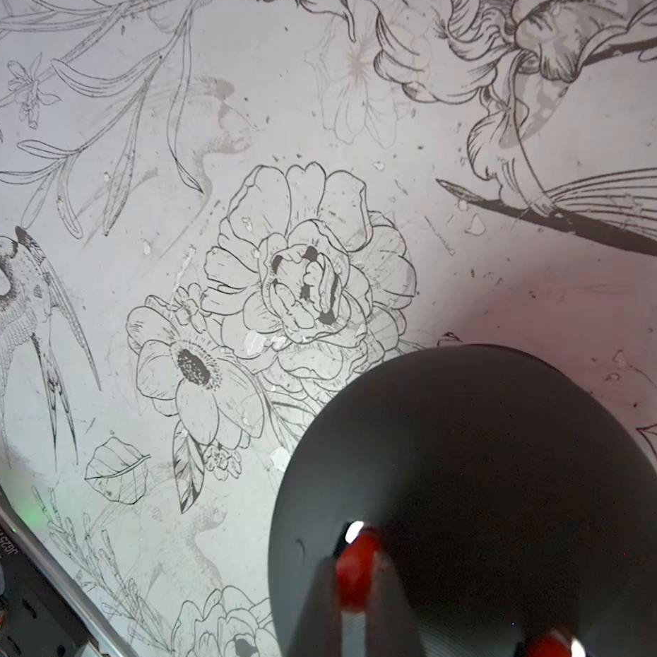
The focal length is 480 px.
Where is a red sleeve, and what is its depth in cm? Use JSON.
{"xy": [357, 582], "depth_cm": 9.1}
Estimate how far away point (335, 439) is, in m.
0.127
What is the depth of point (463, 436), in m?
0.111
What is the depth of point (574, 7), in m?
0.171
